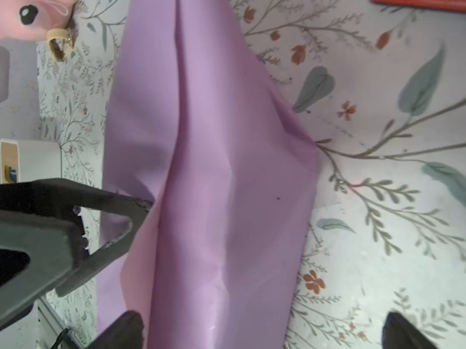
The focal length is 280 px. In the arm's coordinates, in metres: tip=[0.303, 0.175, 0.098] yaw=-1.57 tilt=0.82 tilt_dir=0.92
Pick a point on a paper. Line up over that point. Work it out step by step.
Paper: at (212, 187)
Going straight down, the gripper lands at: (357, 262)
Offset right in the image: about -0.027 m
Offset up in the image: about 0.044 m
Image right, in the arm's axes = (cos(yaw), sin(yaw)) = (cos(-1.57), sin(-1.57)) = (0.001, -1.000)
Image up, in the arm's axes = (-sin(yaw), cos(yaw)) = (1.000, 0.001)
Move = offset right * image right + offset up * image up = -0.027 * (0.001, -1.000) + 0.044 * (1.000, 0.001) = (0.044, 0.027) m
Target = tip + move = (0.303, 0.175) + (0.044, 0.027) = (0.347, 0.202) m
Distance to move = sqrt(0.044^2 + 0.027^2) = 0.052 m
Lined up before moving (within 0.02 m)? 0.052 >= 0.02, so no
